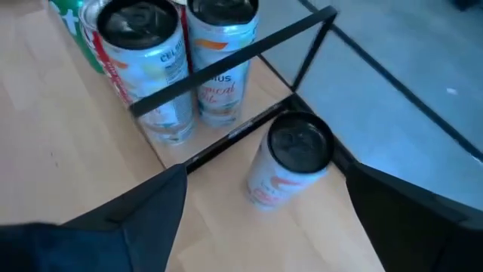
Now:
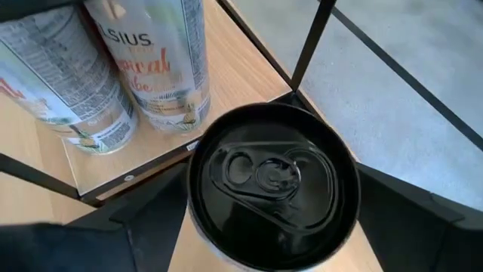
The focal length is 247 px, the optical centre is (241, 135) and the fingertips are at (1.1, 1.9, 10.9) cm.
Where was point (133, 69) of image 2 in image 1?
[214, 92]
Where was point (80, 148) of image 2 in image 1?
[166, 141]
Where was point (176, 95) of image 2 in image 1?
[231, 104]
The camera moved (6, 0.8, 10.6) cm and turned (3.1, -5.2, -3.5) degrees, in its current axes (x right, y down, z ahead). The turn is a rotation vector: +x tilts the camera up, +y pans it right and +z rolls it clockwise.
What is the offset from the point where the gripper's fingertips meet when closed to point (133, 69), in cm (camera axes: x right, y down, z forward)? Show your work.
Match in image 1: (214, 92)
Lens distortion: small
Without the rotation = (214, 92) rotated by (-3.1, 5.2, 3.5) degrees = (239, 105)
Parallax in x = 239 - 133 = 106 px
Pixels from centre = 239 - 241 = -2 px
Depth = (focal length × move right - pixels from centre × move ahead) / parallax = (247 × 6 - (-2) × 10.6) / 106 = (1482 - (-21.2)) / 106 = 1503.2 / 106 = 14.2 cm
Right of the camera = (x - centre x) × depth / focal length = (133 - 241) × 14.2 / 247 = -6.2 cm
Down from the camera = (y - centre y) × depth / focal length = (69 - 135) × 14.2 / 247 = -3.8 cm
From the fingertips = (right, down, depth) - fingertips = (-6.2, -3.8, 14.2) - (1.1, 1.9, 10.9) = (-7.3, -5.7, 3.3) cm
Between the fingers? no
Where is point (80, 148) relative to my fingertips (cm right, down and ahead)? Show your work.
Match in image 1: (166, 141)
Lens distortion: small
Without the rotation = (166, 141) rotated by (-3.1, 5.2, 3.5) degrees = (189, 150)
Parallax in x = 189 - 80 = 109 px
Pixels from centre = 189 - 241 = -52 px
Depth = (focal length × move right - pixels from centre × move ahead) / parallax = (247 × 6 - (-52) × 10.6) / 109 = (1482 - (-551.2)) / 109 = 2033.2 / 109 = 18.7 cm
Right of the camera = (x - centre x) × depth / focal length = (80 - 241) × 18.7 / 247 = -12.2 cm
Down from the camera = (y - centre y) × depth / focal length = (148 - 135) × 18.7 / 247 = 1.0 cm
From the fingertips = (right, down, depth) - fingertips = (-12.2, 1.0, 18.7) - (1.1, 1.9, 10.9) = (-13.3, -0.9, 7.8) cm
Between the fingers? no
